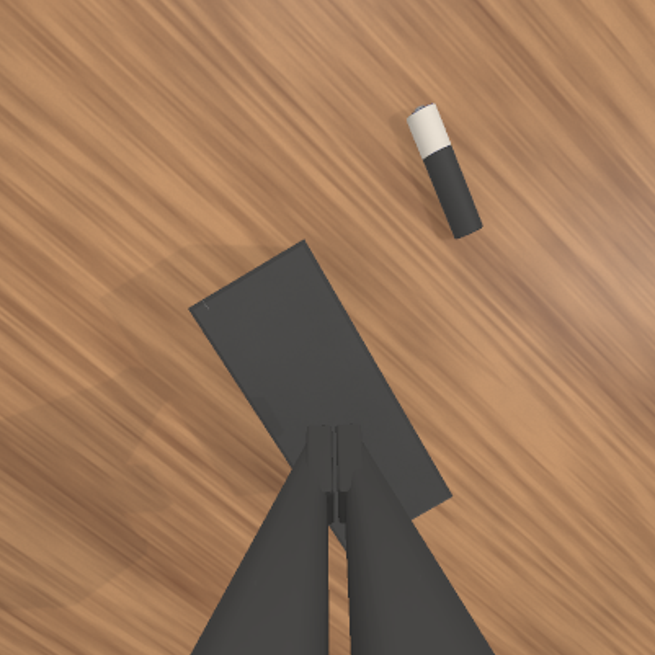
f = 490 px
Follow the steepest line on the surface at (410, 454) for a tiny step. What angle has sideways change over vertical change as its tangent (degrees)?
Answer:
90 degrees
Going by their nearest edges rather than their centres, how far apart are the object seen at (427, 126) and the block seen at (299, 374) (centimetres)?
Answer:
5cm
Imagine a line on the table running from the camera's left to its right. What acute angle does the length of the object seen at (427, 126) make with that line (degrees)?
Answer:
65 degrees
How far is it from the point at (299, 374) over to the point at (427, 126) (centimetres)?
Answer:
9cm
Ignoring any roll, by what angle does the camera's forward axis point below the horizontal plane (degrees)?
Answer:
83 degrees
